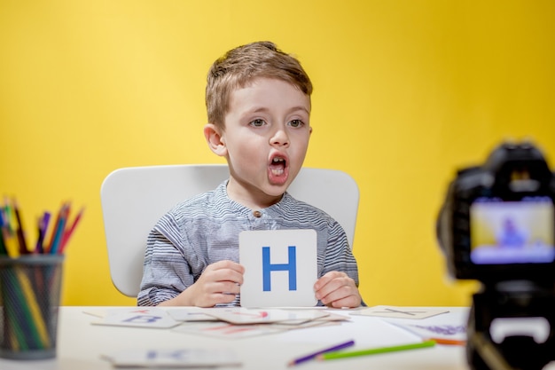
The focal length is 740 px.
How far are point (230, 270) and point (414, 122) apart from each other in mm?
1674

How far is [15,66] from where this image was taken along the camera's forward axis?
268 centimetres

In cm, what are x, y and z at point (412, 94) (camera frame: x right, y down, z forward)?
(51, -34, 279)

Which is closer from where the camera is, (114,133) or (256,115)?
(256,115)

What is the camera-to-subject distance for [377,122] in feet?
9.09

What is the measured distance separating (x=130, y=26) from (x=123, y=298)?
38.8 inches

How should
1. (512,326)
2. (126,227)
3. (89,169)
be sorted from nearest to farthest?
(512,326) < (126,227) < (89,169)

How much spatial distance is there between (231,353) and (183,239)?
2.82 feet

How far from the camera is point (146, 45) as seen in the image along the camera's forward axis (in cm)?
270

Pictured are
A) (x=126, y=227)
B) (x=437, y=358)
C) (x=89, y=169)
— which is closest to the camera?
(x=437, y=358)

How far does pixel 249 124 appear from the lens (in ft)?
5.51

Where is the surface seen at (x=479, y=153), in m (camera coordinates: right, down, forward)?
(0.77, -0.12, 2.81)

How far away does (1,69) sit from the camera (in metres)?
2.68

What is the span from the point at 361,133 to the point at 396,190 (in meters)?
0.25

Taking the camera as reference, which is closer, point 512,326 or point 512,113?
point 512,326

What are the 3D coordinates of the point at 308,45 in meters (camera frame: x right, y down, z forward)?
(0.12, -0.52, 2.74)

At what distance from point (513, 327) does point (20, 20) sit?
2.21 m

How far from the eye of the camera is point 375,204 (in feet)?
9.05

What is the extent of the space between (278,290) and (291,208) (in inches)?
18.7

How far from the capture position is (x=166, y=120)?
8.80ft

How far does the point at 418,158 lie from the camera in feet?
9.10

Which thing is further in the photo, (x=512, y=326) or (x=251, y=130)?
(x=251, y=130)

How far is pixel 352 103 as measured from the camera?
276 cm
